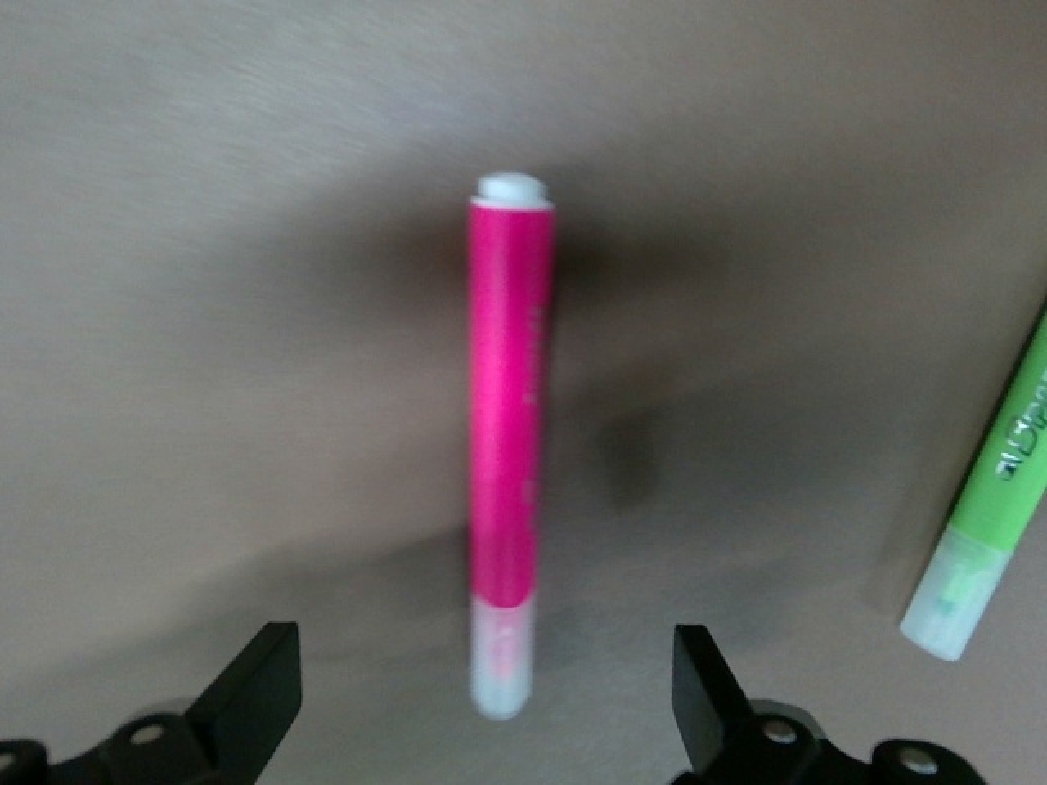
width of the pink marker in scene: 16 mm.
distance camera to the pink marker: 143 mm.
